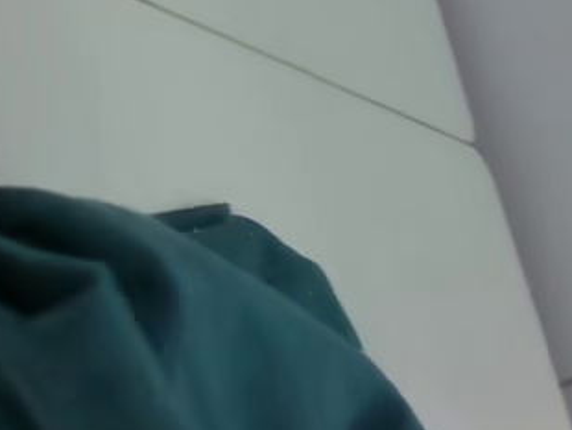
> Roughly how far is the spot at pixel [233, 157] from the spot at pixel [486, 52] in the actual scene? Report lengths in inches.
around 18.4 in
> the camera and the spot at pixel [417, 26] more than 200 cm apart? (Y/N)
N
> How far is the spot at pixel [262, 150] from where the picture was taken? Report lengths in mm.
around 620 mm
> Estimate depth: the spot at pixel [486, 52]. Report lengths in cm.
around 99.7 cm
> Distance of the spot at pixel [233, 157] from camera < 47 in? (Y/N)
Y
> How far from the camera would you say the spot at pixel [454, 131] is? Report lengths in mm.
around 915 mm
